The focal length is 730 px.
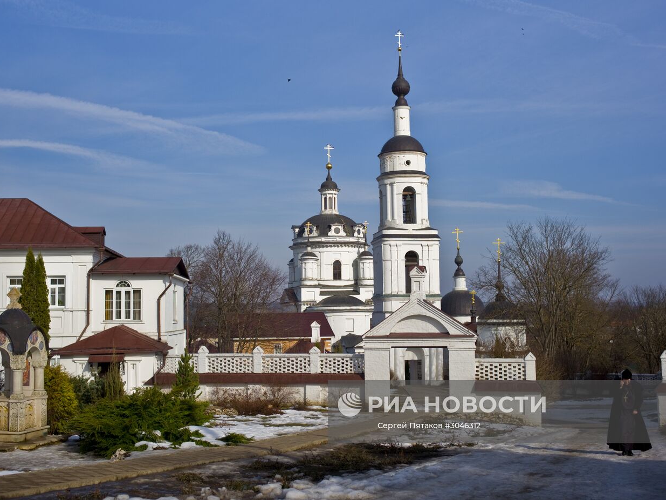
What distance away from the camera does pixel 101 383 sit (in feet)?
64.0

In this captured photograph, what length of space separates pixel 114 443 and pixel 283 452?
3.17m

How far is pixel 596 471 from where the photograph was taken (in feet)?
38.4

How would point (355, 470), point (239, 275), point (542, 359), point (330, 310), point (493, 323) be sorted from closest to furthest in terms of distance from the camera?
point (355, 470), point (542, 359), point (493, 323), point (239, 275), point (330, 310)

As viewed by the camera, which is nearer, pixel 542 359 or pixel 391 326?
pixel 391 326

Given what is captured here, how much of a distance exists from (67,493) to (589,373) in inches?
1322

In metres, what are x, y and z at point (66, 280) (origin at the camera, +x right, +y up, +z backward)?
(-9.57, -1.09, -26.03)

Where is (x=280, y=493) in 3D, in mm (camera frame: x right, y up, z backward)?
(-709, -3299, -9839)

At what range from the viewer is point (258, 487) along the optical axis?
32.9ft

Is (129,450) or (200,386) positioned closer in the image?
(129,450)

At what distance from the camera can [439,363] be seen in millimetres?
37164

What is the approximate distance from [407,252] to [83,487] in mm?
38752

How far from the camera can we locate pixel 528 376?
21.5 m

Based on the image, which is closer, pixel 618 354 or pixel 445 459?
pixel 445 459

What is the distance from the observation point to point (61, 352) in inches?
965

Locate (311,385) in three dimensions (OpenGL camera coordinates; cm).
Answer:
(-66, -427, -2286)

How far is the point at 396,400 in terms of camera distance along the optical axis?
2176 centimetres

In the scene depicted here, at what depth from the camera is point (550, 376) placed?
28.0m

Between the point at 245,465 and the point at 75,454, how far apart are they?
153 inches

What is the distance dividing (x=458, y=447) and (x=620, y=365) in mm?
34080

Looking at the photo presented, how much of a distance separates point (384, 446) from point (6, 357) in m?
8.69

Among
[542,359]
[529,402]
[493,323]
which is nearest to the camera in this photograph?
[529,402]

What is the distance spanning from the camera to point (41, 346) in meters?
16.3
